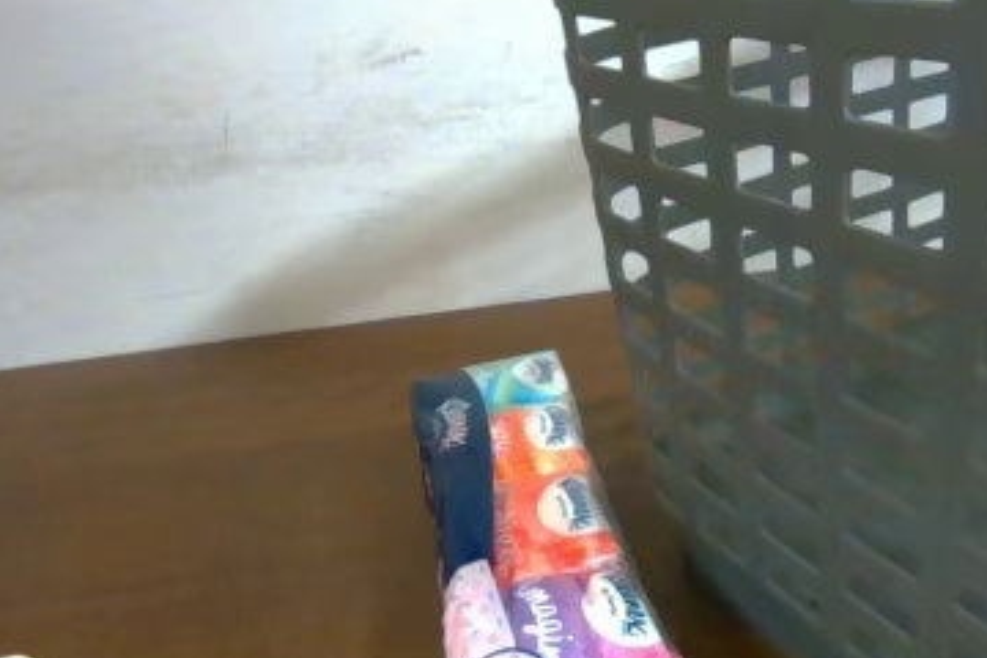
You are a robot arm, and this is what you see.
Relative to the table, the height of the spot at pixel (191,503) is 0.00 m.
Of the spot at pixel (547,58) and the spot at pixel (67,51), the spot at pixel (67,51) is higher.
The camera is 0.25 m above the table.
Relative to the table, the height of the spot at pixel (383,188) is 0.09 m.
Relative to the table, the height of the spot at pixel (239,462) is 0.00 m.
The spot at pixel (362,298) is 0.02 m above the table.
